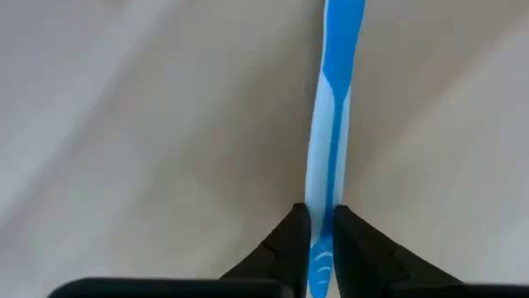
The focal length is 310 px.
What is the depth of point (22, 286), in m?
0.113
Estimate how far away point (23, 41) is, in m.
0.091
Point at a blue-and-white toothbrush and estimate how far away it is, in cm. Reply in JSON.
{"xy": [338, 37], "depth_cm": 9.0}
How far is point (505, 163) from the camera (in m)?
0.110
